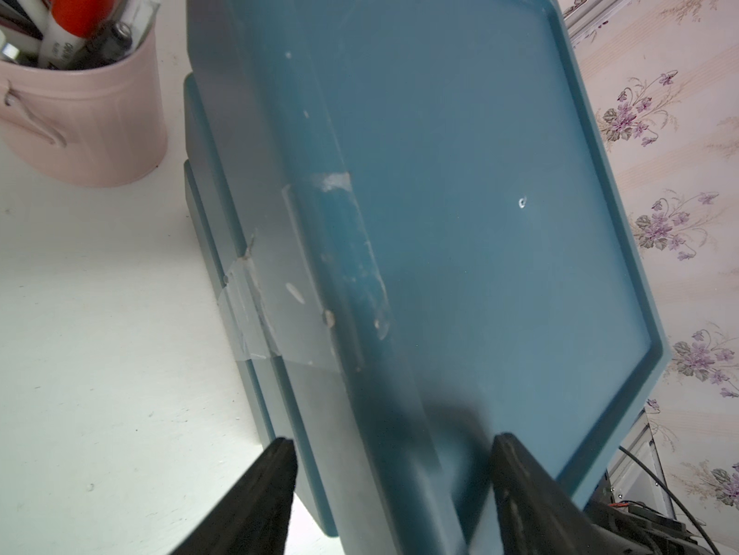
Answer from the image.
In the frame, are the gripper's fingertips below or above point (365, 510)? above
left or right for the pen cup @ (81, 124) left
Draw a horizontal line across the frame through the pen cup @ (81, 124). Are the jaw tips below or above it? below
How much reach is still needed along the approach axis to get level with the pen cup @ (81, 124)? 0.12m
